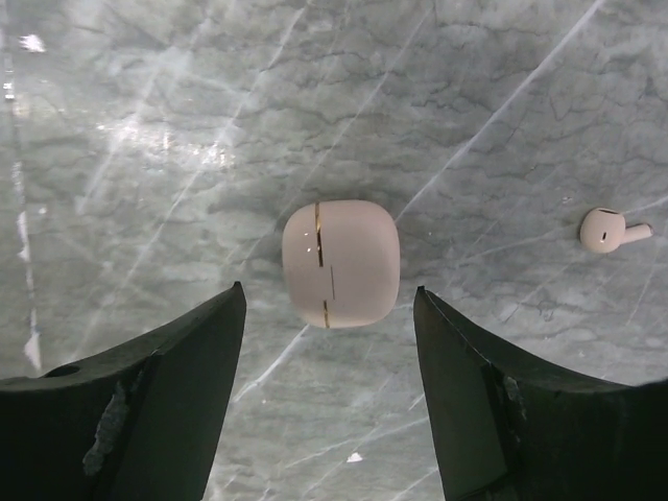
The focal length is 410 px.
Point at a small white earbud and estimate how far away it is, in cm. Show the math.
Location: (603, 232)
Edges: (608, 252), (623, 215)
Size in the image = √((623 - 608)² + (252 - 215)²) = 40 px
Actual size ≈ 1.6 cm
Distance from the camera = focal length × actual size / size in the image = 410 × 1.6 / 40 = 16.4 cm
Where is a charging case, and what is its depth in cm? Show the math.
Location: (341, 265)
Edges: (340, 200), (340, 327)
Size in the image = 327 - 200 = 127 px
Actual size ≈ 5.0 cm
Distance from the camera = focal length × actual size / size in the image = 410 × 5.0 / 127 = 16.1 cm
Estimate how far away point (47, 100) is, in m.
0.142
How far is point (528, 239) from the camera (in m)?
0.174
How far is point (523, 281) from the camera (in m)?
0.184
